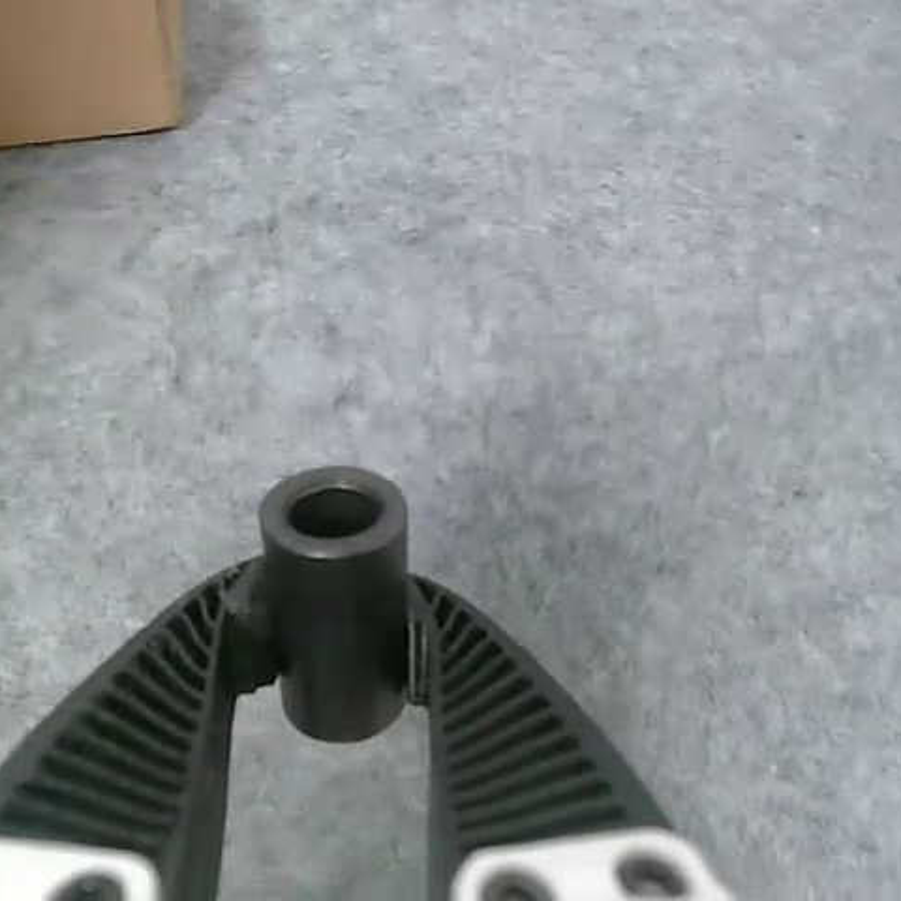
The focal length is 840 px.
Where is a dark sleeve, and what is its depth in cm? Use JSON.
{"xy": [335, 592], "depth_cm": 11.2}
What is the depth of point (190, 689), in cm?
10.2
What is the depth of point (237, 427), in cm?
25.8
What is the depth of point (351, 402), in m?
0.266
